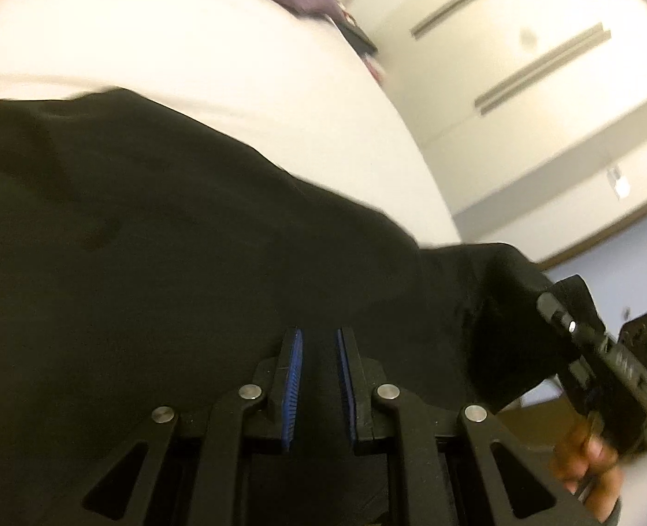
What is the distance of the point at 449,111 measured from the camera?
1.49 meters

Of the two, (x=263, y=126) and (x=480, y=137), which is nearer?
(x=263, y=126)

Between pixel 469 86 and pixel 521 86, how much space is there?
0.35 meters

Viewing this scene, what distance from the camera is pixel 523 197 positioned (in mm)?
1484

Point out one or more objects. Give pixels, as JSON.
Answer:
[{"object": "black pants", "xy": [150, 253]}]

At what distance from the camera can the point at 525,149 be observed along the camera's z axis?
125.2 cm

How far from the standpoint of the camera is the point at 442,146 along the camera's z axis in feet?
5.10

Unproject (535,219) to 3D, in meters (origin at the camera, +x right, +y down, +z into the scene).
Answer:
(1.482, -0.313, 1.604)

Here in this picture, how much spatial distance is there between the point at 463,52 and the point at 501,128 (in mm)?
607

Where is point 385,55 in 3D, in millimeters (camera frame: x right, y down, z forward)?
(478, -1579, 1747)

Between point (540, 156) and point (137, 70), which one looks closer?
point (137, 70)

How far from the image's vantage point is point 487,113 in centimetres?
134.8

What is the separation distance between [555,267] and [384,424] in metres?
2.22

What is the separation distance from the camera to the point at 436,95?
1519 mm

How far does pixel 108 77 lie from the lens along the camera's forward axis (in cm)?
16.9

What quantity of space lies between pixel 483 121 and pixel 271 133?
1634 millimetres

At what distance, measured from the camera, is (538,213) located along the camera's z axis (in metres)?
1.58

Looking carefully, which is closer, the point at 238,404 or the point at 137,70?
the point at 238,404
